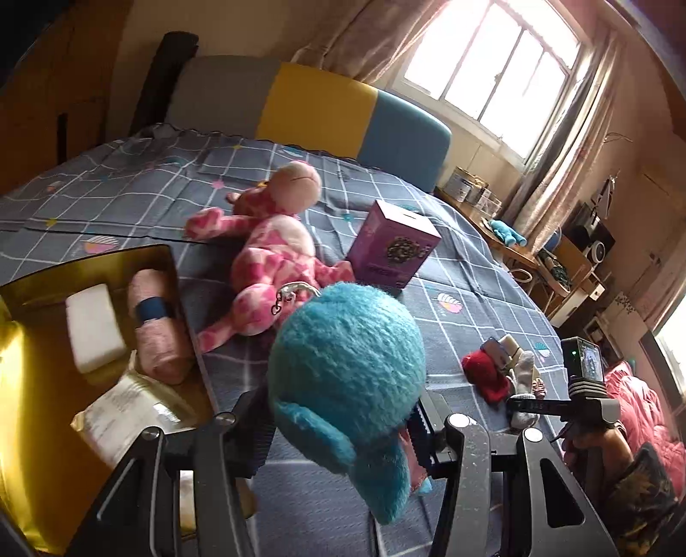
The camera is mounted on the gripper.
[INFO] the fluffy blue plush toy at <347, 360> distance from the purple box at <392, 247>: 12.5 inches.
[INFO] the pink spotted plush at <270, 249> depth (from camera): 9.8 inches.
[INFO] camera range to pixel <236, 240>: 14.6 inches.
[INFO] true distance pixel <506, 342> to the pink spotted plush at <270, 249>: 16.3 inches.
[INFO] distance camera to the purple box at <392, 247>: 14.6 inches.
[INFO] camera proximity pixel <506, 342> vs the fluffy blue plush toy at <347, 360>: The fluffy blue plush toy at <347, 360>.
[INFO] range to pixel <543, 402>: 9.1 inches.
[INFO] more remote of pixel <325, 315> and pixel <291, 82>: Pixel <291, 82>.
